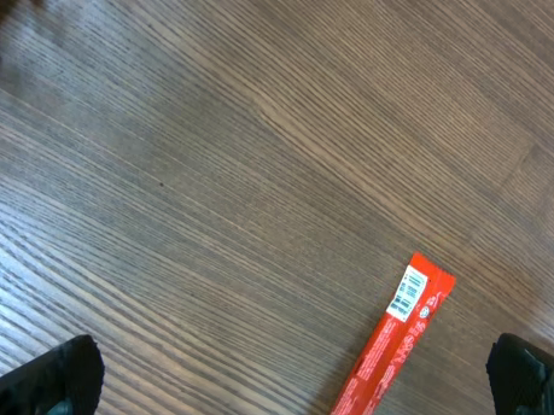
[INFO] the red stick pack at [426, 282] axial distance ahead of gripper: 13.8 centimetres
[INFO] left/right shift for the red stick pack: Right: 8.3 centimetres
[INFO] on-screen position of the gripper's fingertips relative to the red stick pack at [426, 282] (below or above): Below
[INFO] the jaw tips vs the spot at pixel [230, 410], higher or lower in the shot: Higher
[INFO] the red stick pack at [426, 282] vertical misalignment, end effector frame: Down: 7.7 centimetres
